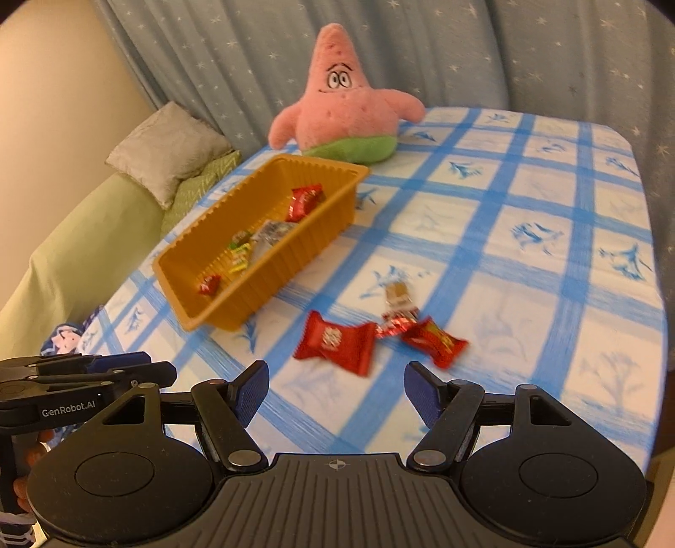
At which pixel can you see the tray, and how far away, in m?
[270,270], 0.331 m

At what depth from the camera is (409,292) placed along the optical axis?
30.3 centimetres

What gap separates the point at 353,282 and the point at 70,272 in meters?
1.295

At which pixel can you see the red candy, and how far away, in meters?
(435, 339), 0.240 meters

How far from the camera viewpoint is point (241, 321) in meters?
0.349

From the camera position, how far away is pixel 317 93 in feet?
1.339

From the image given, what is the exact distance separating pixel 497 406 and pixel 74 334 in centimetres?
128.0

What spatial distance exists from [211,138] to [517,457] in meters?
1.456

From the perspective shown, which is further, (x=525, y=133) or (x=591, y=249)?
(x=525, y=133)

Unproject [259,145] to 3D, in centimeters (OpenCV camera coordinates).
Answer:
(-32.5, -61.2, 119.5)

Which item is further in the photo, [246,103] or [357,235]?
[246,103]

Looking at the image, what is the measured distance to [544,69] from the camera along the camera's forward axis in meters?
0.421

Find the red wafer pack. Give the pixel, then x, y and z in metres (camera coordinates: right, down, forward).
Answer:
(336, 342), at (-0.001, 0.042, 0.264)

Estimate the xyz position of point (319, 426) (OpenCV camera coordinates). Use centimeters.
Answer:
(-1.4, 11.1, 24.3)

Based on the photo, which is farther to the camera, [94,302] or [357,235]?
[94,302]

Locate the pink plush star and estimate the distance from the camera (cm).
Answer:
(346, 110), 39.6 cm

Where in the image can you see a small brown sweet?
(397, 295)

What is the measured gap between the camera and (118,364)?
0.198 m

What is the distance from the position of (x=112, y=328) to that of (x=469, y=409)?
0.588 meters

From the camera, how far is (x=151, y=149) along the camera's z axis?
105.7 cm

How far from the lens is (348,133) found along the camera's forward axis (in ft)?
1.358

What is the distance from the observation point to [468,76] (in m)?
0.488
